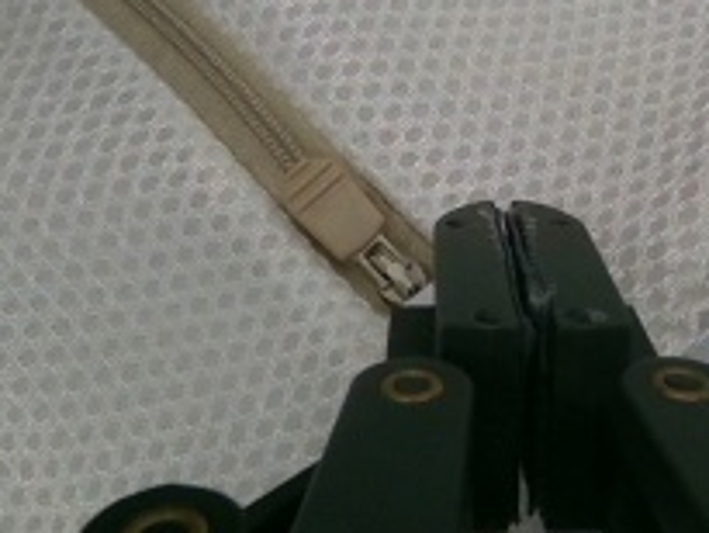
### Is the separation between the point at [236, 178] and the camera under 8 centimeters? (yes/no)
No

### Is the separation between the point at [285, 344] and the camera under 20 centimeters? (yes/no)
Yes

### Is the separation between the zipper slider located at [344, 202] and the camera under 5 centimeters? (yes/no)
No

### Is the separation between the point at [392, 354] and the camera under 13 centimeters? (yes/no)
Yes

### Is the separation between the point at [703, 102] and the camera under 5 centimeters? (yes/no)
No

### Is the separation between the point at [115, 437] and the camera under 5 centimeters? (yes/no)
No

